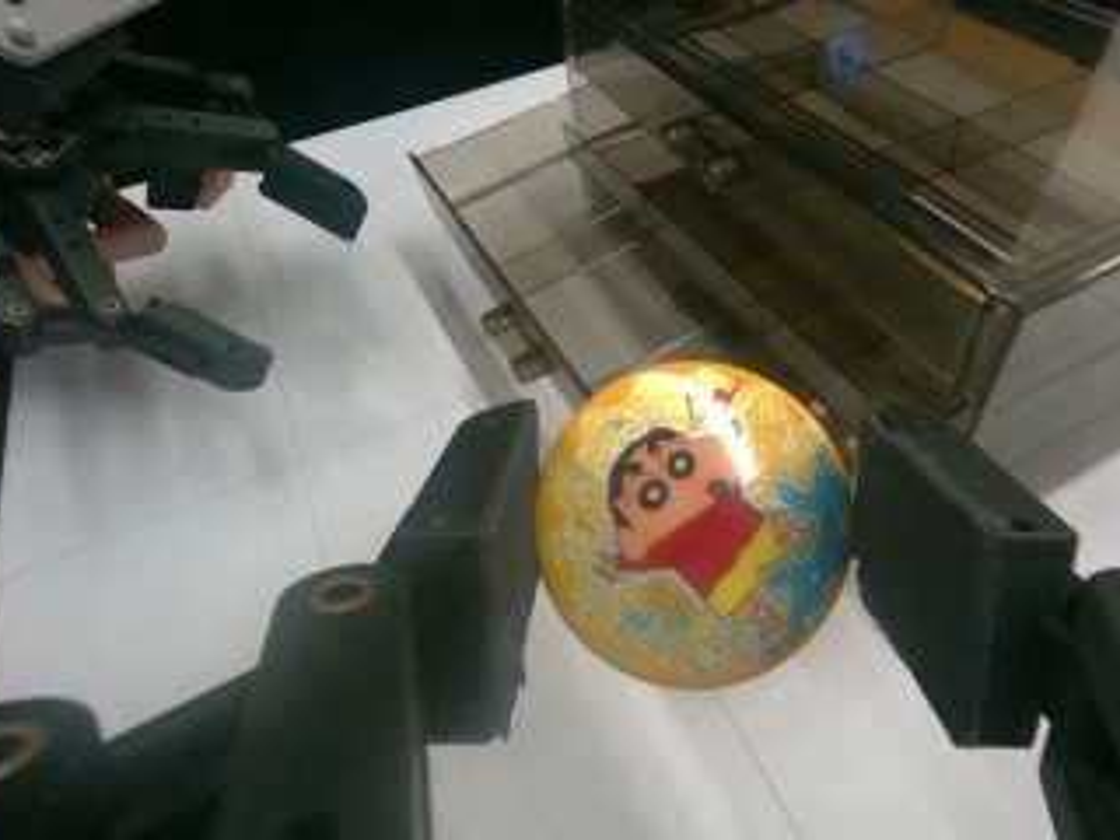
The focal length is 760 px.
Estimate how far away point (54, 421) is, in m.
0.302
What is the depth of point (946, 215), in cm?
17.5
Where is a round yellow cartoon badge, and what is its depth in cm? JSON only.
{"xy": [691, 498], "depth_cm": 8.4}
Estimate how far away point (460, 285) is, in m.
0.340
